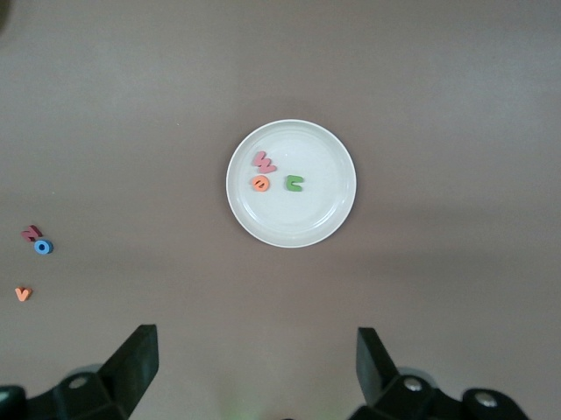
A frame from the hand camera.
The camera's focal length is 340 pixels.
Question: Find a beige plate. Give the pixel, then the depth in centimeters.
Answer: (308, 222), 55 centimeters

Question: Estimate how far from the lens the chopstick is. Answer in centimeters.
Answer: I can't spot any chopstick.

